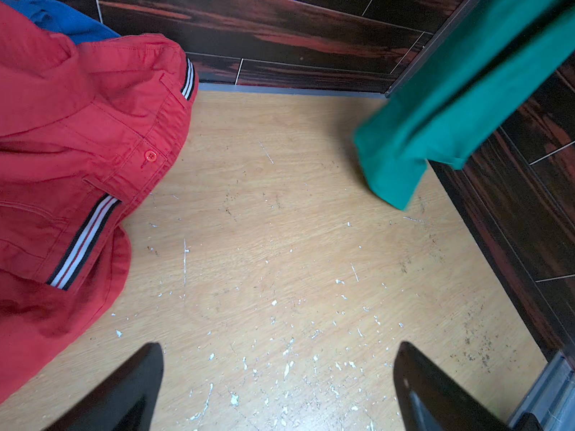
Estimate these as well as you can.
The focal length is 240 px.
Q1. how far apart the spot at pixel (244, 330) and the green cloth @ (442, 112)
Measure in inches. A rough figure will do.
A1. Roughly 17 in.

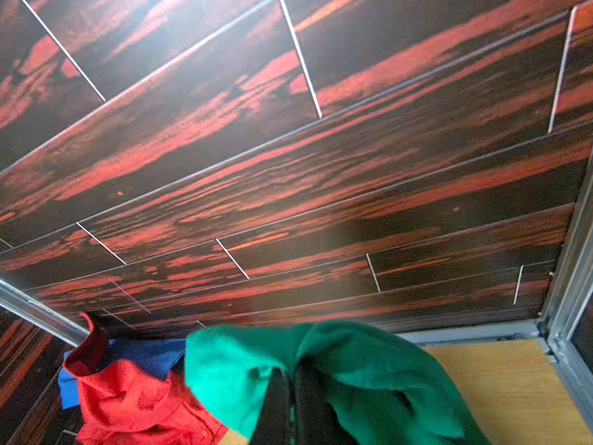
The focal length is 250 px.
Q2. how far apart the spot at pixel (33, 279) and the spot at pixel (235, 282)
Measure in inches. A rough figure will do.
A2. Roughly 20 in.

